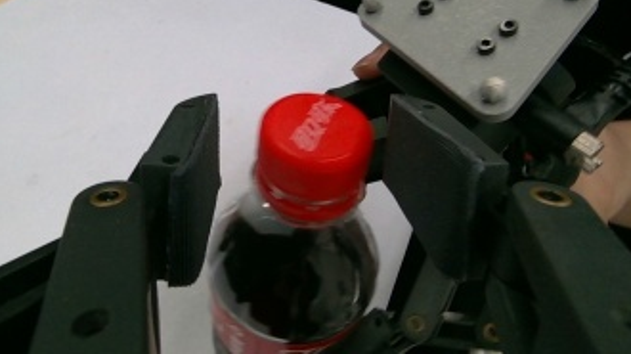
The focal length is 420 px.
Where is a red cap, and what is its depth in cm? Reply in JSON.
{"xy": [316, 138], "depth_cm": 11.4}
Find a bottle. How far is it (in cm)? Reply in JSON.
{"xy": [293, 249], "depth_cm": 13.0}
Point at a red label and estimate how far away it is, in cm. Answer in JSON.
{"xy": [232, 328], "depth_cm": 14.7}
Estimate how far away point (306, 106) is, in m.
0.115
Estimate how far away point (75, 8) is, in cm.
47.2
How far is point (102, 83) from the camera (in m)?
0.400
